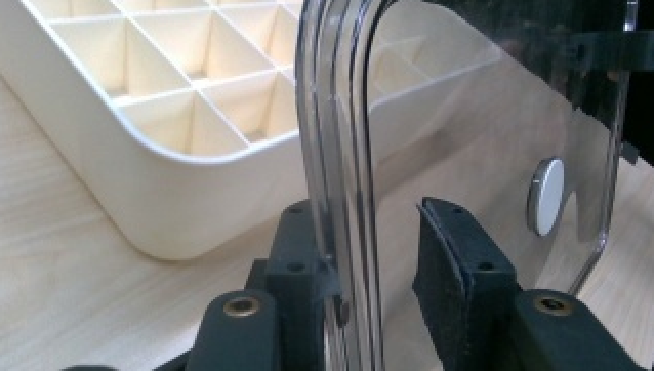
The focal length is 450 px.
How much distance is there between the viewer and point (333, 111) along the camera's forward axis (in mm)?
79

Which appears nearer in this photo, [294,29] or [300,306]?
[300,306]

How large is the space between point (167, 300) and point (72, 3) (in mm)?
198

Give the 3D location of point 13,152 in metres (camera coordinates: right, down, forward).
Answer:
(-0.154, -0.016, 0.219)

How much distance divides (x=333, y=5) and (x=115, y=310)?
0.540 feet

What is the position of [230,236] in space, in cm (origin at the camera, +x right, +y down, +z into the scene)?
(-4.8, 2.6, 22.1)

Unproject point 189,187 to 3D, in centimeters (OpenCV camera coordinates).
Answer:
(-5.1, 0.1, 16.7)

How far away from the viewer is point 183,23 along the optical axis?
0.271 m

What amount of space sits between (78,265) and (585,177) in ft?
0.967

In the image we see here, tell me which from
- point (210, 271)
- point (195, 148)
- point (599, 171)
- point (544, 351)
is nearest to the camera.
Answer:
point (544, 351)

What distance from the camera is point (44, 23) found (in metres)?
0.173

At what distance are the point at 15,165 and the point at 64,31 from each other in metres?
0.070

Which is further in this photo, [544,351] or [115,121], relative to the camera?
[115,121]

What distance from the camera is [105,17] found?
234 mm

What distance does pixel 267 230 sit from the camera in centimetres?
24.4

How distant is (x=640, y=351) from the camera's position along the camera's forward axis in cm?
29.3

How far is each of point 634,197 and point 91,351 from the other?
0.494m

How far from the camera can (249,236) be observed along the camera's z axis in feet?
0.776

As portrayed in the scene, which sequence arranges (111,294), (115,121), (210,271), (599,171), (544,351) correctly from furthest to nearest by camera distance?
(599,171) → (210,271) → (111,294) → (115,121) → (544,351)

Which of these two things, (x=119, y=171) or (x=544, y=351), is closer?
(x=544, y=351)

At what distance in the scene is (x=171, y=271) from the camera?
0.208 metres

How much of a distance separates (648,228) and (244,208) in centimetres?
40.2

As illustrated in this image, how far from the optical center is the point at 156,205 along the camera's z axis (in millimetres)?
177
